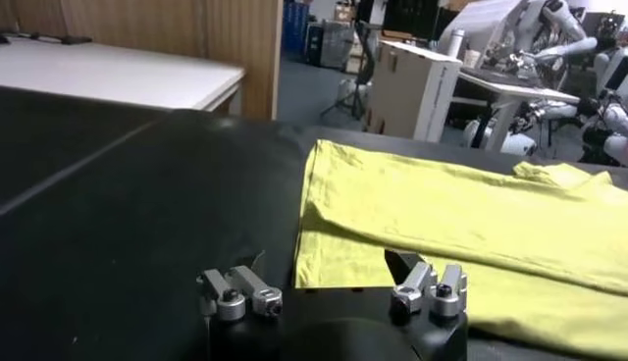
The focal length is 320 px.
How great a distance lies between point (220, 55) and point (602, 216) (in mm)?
1220

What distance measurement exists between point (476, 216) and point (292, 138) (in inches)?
11.52

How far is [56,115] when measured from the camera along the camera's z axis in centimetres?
49.2

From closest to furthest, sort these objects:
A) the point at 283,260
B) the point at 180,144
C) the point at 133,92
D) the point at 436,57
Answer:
the point at 283,260, the point at 180,144, the point at 133,92, the point at 436,57

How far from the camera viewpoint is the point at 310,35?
6.442m

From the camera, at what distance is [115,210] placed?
12.15 inches

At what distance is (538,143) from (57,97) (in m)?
3.970

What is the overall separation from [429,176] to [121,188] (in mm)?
389

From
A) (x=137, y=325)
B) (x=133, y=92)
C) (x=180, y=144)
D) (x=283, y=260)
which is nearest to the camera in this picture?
(x=137, y=325)

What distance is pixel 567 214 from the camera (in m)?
0.414

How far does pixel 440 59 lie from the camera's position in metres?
1.123

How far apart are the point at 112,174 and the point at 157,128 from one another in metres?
0.150

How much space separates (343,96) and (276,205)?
3.777 meters

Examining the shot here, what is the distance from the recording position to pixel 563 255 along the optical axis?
33.1cm

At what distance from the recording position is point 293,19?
6.680m

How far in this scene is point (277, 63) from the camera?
3.304ft

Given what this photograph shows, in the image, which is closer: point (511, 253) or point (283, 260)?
point (283, 260)

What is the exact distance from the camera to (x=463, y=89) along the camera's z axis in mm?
3828

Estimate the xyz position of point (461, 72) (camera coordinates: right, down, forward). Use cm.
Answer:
(74.2, -55.0, 161.1)

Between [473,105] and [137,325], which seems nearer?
[137,325]

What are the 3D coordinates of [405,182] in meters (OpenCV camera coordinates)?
(0.123, 0.002, 0.432)

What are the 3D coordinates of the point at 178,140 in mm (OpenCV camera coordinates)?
(-198, -59, 466)

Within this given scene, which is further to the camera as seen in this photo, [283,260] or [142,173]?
[142,173]
